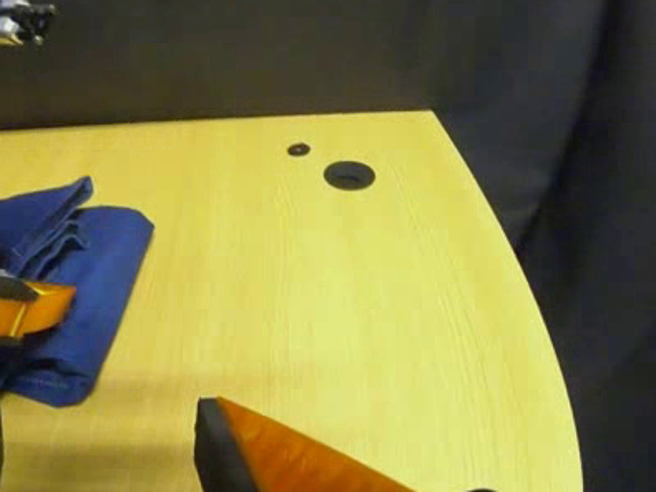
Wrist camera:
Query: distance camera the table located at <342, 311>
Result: about 16.3 inches
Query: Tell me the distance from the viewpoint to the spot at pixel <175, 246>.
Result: about 18.3 inches
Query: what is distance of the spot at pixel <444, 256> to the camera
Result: about 18.0 inches
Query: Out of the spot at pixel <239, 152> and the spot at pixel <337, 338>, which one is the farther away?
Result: the spot at pixel <239, 152>
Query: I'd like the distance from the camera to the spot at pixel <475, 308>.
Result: about 16.4 inches
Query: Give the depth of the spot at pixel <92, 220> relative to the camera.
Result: about 17.8 inches
